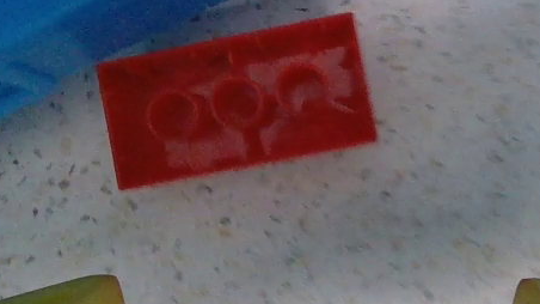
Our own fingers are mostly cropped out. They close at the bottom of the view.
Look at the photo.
Across and up/down, how far is the red lego at pixel (268,96) from where the TCP is pointing?
=> 1.2 cm to the left and 2.9 cm up
How far ahead of the fingertips is the red lego at pixel (268,96), measured along the gripper's pointing direction?
=> approx. 3.7 cm
